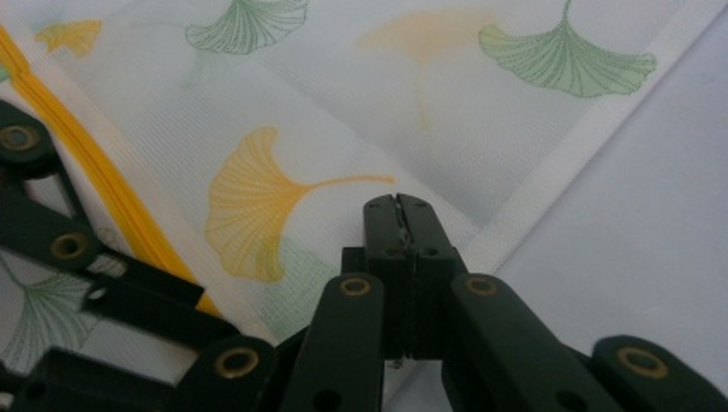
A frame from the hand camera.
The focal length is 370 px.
farther from camera: the spot at pixel (196, 54) than the spot at pixel (502, 150)? Answer: Yes
Find which of the spot at pixel (265, 47) and the spot at pixel (220, 189) lies farther from the camera. Answer in a sentence. Answer: The spot at pixel (265, 47) is more distant.
Checking: how far is the white hem @ (548, 172) from my camera right now, in centimeters? Tell me briefly. Answer: Around 11 centimetres.
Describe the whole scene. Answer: A sheer white fabric item printed with yellow and green ginkgo leaves lies on a plain pale surface. It has a yellow zipper along the left and a white border on the right. A black gripper with brass-colored rings at its joints reaches in from the bottom of the view.
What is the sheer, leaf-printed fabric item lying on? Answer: It is lying on a plain, pale surface.
What's the distance from my viewpoint to the spot at pixel (237, 160), in centimeters? Tell me briefly. Answer: Roughly 13 centimetres.
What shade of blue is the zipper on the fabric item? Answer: The zipper isn't blue; it's yellow.
